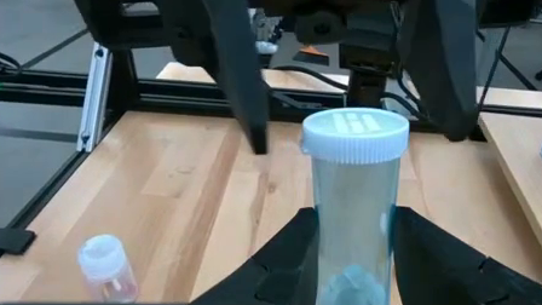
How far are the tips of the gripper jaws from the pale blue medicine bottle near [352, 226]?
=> approximately 1.2 centimeters
